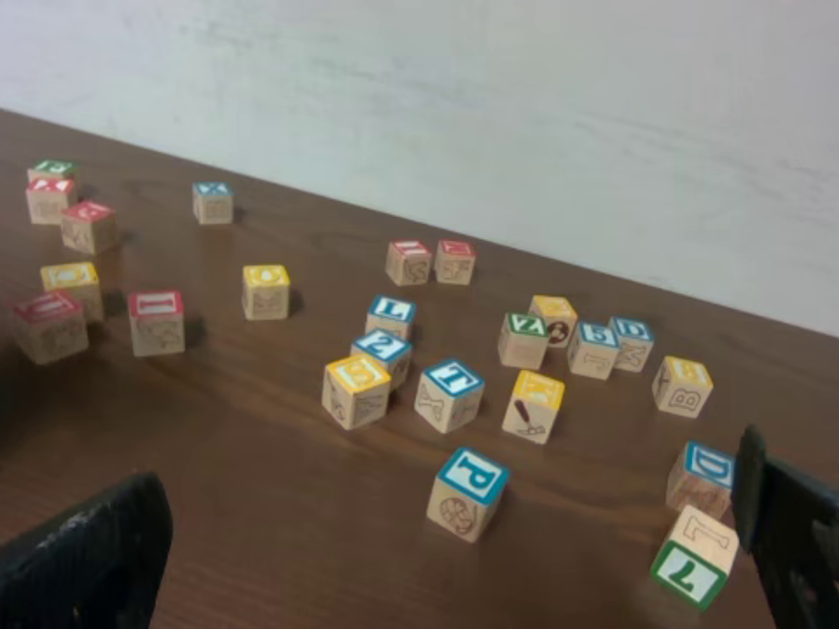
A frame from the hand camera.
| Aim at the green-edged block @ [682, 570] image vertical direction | down |
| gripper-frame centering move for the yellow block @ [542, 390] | right by 6.0 centimeters, down by 12.4 centimeters |
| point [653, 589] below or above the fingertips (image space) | below |
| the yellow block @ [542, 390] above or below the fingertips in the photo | above |
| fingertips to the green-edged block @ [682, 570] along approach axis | 13.4 centimeters |
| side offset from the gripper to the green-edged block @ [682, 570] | right by 11.9 centimeters |
